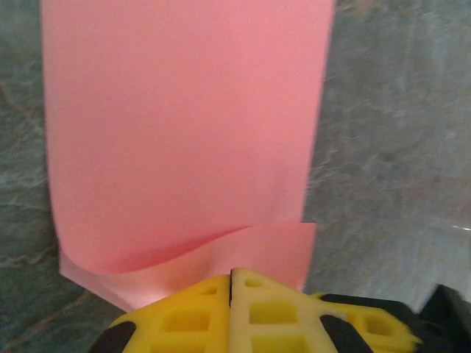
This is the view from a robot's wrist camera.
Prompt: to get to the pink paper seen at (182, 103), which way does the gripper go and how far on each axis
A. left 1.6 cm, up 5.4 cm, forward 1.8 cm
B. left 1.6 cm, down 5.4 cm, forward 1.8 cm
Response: A

